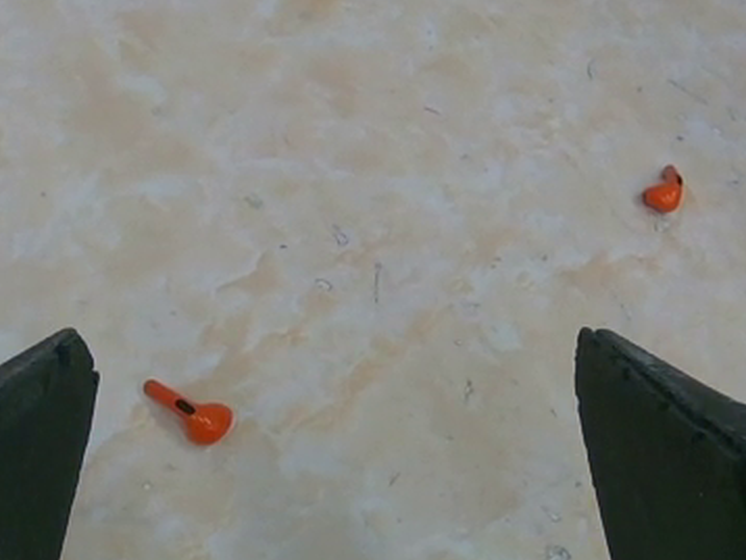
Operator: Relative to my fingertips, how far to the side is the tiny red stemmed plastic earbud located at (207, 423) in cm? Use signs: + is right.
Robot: -4.2
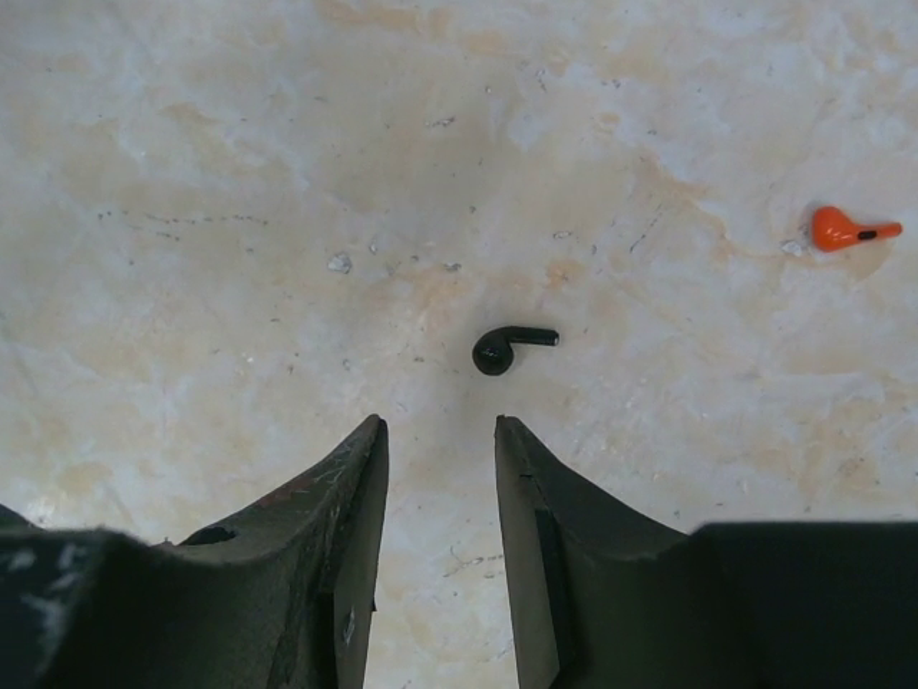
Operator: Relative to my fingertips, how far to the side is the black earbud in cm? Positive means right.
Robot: 1.6
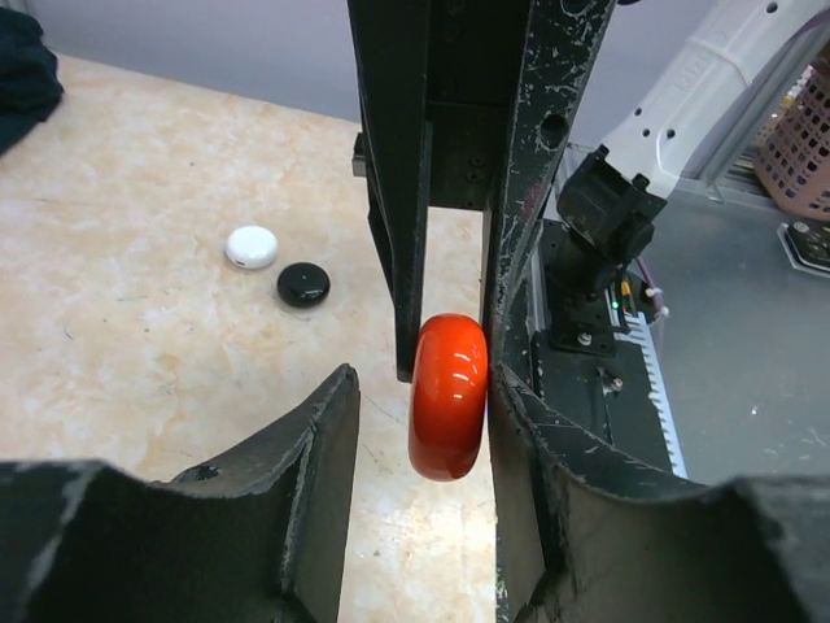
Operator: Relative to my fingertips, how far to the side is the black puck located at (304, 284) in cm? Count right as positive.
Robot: -11.1
